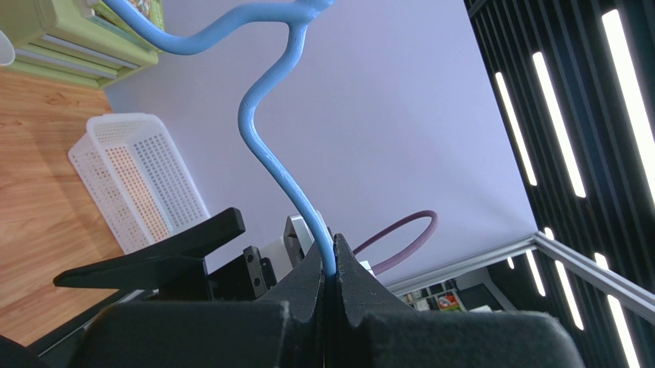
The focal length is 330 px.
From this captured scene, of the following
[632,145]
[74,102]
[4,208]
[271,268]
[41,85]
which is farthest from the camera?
[632,145]

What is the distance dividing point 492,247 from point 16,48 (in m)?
1.11

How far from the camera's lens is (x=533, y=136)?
3117 millimetres

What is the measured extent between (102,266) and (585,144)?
3.06m

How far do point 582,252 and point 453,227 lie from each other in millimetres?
2925

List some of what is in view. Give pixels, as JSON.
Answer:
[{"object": "hanger", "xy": [247, 127]}]

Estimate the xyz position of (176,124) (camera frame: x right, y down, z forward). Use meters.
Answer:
(-0.425, -0.171, 0.901)

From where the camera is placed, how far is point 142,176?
2.901 ft

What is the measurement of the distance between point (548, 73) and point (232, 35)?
2704mm

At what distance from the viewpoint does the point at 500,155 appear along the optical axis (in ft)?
2.78

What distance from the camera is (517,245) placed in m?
0.86

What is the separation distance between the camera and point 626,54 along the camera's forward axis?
1.92 meters

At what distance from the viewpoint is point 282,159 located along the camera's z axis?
2.927 ft

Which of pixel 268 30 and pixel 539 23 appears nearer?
pixel 268 30

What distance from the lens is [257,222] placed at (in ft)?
3.04

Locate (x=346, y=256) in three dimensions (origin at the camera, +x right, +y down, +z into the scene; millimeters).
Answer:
(4, 22, 107)

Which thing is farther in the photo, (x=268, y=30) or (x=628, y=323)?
(x=628, y=323)

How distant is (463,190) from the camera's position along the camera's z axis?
2.850 feet
